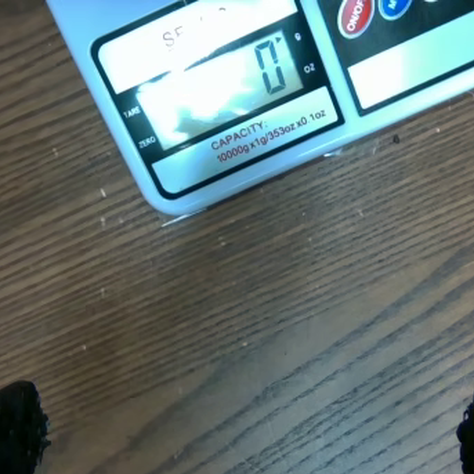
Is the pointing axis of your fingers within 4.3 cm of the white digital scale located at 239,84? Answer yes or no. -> no
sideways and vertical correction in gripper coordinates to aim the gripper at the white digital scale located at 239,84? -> 0.7 cm to the left; 5.6 cm up
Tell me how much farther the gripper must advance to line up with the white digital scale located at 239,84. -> roughly 8.6 cm
